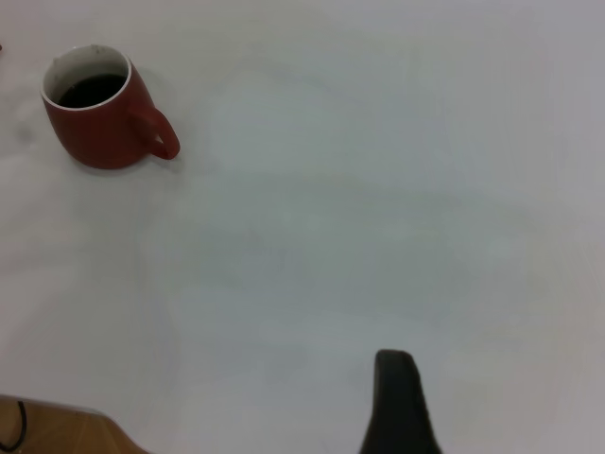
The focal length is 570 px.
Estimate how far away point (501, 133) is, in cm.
60.3
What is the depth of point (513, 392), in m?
0.473
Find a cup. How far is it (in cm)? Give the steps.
Location: (94, 123)
Edge pixels: (60, 142), (147, 88)
Span in the image = sqrt((147 - 60)^2 + (142 - 88)^2) = 102 px
True span: about 9.7 cm
Depth = focal length * true span / span in the image = 570 * 9.7 / 102 = 54.2 cm
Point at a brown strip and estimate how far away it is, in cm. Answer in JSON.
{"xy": [57, 431], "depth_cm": 46.2}
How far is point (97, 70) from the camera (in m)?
0.563
